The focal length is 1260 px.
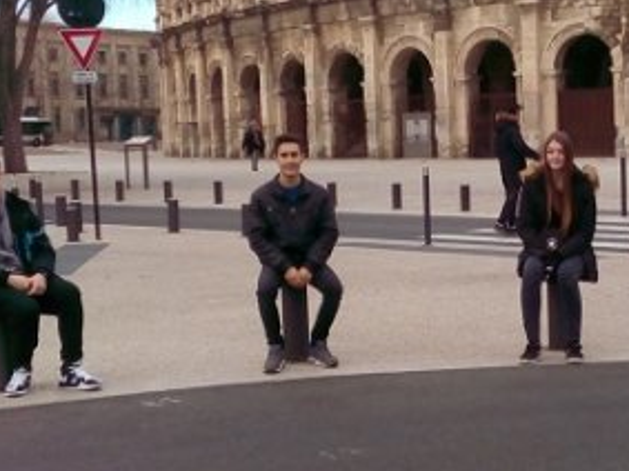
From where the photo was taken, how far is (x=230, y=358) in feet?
30.8

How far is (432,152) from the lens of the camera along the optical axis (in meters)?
45.5

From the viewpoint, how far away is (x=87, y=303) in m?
12.9

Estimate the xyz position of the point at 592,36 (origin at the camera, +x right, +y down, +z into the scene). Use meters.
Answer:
(9.36, -6.77, 41.89)

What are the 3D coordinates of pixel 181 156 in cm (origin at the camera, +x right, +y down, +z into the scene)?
(-608, -369, 6101)

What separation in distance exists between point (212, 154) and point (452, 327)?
48.2 metres

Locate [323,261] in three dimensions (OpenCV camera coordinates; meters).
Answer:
(0.07, 0.18, 9.05)

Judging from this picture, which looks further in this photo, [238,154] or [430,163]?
[238,154]

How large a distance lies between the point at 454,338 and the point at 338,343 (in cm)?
89

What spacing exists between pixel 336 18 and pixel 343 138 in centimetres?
489

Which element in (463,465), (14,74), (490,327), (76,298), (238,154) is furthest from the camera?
(238,154)

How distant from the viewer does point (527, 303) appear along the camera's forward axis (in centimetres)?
867

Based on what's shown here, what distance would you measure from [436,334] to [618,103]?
100 ft

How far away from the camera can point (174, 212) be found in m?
20.4

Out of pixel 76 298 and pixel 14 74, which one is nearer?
pixel 76 298

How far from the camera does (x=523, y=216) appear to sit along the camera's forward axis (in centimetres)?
876

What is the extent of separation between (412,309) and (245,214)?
2.22 m

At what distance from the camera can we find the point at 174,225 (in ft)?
66.9

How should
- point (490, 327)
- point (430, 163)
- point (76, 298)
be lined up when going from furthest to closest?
1. point (430, 163)
2. point (490, 327)
3. point (76, 298)

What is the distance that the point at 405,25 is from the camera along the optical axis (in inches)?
1774

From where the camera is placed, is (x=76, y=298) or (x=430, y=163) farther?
(x=430, y=163)

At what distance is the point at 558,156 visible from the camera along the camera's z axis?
8647 mm

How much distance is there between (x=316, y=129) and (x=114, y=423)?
42407 millimetres
